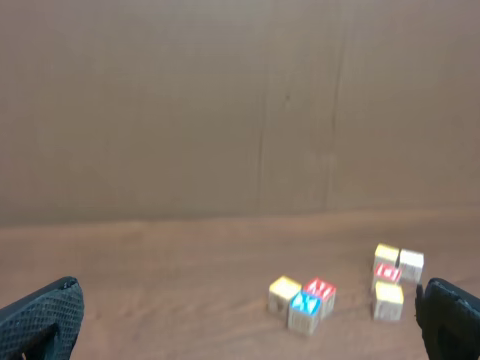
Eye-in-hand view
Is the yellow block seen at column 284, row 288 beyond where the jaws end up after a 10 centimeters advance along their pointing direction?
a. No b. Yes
b

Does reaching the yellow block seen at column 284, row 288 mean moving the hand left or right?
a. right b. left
a

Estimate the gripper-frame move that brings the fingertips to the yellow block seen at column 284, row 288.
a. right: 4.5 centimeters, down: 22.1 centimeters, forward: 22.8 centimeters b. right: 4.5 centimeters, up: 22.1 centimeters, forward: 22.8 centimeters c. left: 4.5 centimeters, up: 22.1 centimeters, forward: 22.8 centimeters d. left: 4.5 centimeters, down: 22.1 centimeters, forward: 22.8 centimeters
a

